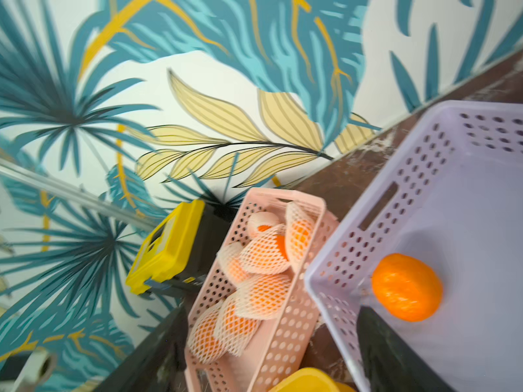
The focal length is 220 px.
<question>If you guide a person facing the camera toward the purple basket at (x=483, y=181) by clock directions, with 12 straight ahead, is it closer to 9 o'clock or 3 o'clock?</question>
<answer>9 o'clock.</answer>
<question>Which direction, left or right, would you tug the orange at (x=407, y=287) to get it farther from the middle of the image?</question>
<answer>Right.</answer>
